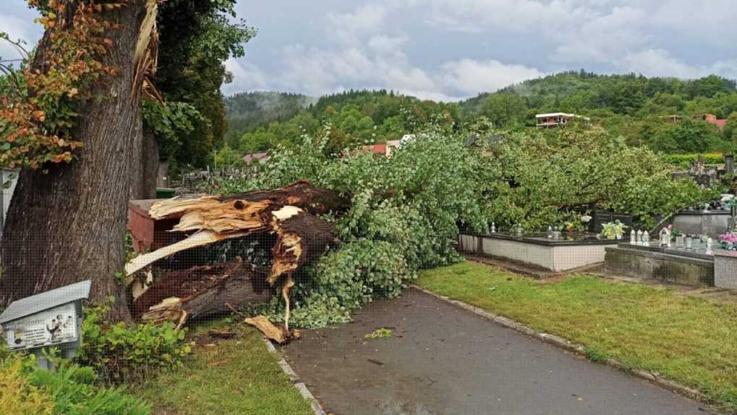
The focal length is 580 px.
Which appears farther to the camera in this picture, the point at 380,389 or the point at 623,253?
the point at 623,253

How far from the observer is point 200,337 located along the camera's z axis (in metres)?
6.84

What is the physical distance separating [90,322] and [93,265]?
86 cm

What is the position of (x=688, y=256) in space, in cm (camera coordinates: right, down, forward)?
(502, 76, 911)

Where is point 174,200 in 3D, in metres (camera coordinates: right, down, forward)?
(-2.67, -0.10, 8.02)

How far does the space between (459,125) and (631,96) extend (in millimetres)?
69462

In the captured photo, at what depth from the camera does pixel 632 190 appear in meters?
12.4

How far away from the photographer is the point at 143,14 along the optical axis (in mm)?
6434

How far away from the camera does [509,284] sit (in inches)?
394

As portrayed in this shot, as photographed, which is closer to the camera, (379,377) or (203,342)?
(379,377)

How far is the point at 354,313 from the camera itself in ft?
28.1

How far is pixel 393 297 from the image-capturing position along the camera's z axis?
9719 mm

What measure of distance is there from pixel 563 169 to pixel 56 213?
1163cm

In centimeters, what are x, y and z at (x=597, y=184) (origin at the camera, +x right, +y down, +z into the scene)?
(530, -54, 1348)

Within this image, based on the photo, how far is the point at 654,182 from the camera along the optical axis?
1259 centimetres

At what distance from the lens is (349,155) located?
11438mm

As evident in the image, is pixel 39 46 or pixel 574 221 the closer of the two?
pixel 39 46

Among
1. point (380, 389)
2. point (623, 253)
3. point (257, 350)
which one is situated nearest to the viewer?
point (380, 389)

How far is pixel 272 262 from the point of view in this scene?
8227 millimetres

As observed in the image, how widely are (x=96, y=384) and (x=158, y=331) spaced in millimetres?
756

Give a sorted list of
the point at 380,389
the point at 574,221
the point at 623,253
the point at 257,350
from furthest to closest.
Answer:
the point at 574,221 > the point at 623,253 > the point at 257,350 > the point at 380,389

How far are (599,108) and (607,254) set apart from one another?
7539 cm

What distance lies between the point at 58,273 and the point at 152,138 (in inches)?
447
